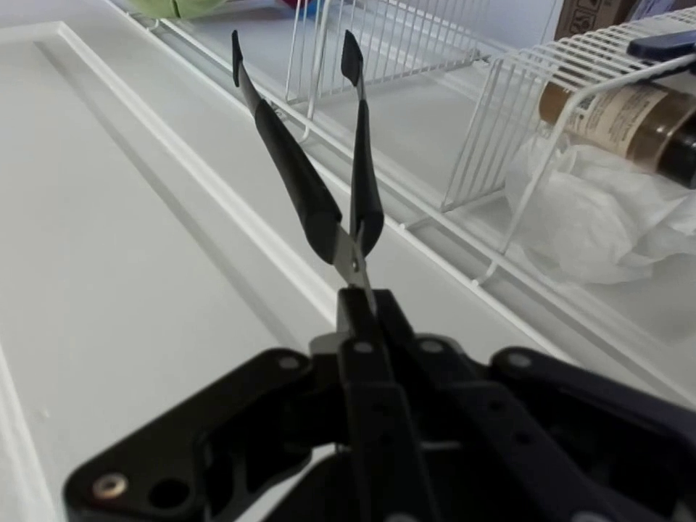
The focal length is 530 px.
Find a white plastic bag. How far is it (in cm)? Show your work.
Pixel: (612, 218)
Edges: (620, 281), (631, 162)
Size in pixels = √((631 − 620)² + (281 − 162)²) = 120 px
Real size ≈ 7.2 cm
Depth = focal length × real size ÷ size in pixels = 530 × 7.2 ÷ 120 = 31.8 cm
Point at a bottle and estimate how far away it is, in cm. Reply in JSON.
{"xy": [648, 122], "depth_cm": 30.4}
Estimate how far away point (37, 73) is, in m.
0.545
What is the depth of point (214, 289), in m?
0.321
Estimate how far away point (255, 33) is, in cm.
64.9
